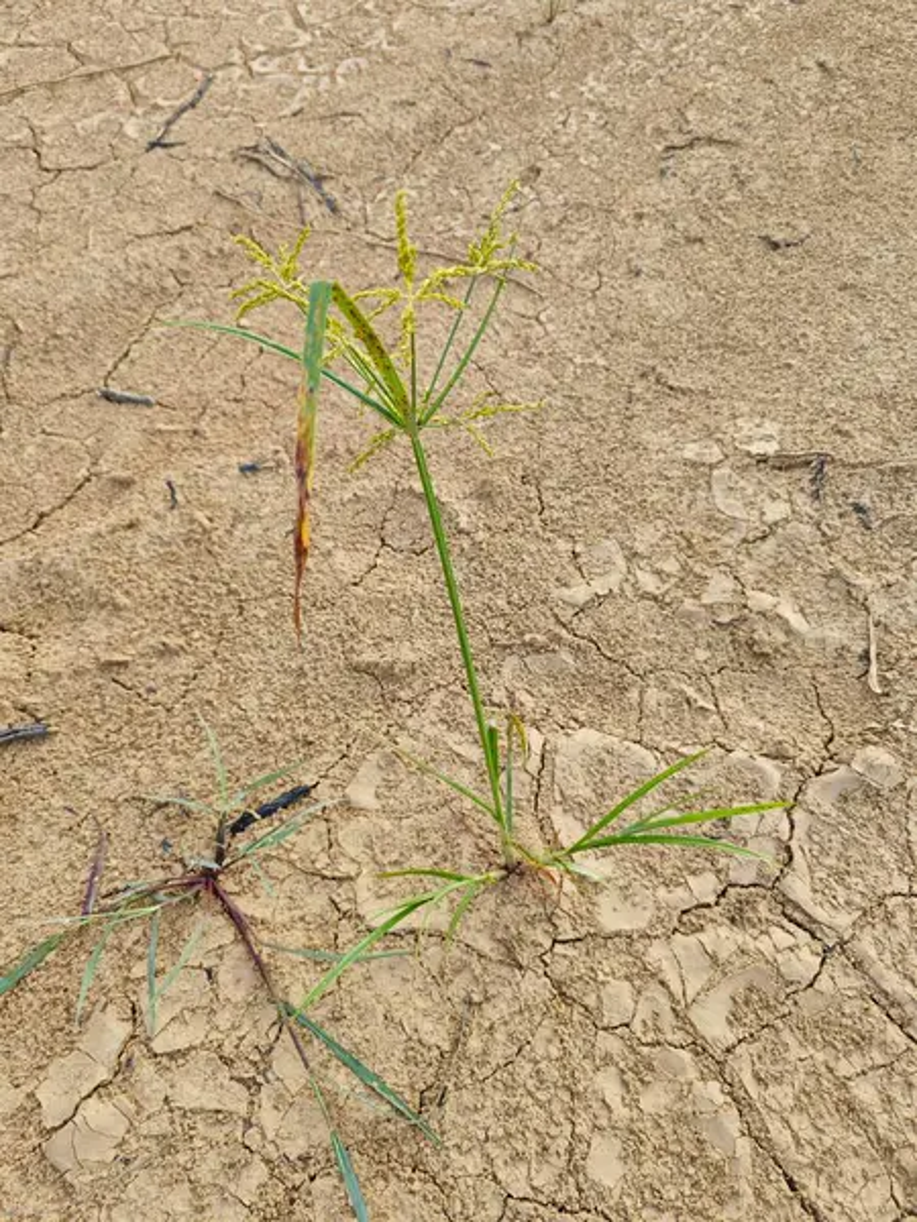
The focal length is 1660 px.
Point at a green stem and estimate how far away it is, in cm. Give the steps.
Pixel: (463, 634)
Endpoints: (414, 426), (512, 858)
Size in the image = √((512 - 414)² + (858 - 426)²) = 443 px
Real size ≈ 16.4 cm
Distance from the camera = focal length × real size / size in the image = 1660 × 16.4 / 443 = 61.5 cm
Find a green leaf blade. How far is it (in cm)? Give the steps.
Pixel: (367, 1076)
Endpoints: (292, 1013), (439, 1141)
Size in the image = √((439 - 292)² + (1141 - 1013)²) = 195 px
Real size ≈ 7.2 cm
Distance from the camera = focal length × real size / size in the image = 1660 × 7.2 / 195 = 61.3 cm
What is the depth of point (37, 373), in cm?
85.8
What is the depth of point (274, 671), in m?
0.73
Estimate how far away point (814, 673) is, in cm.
71.4
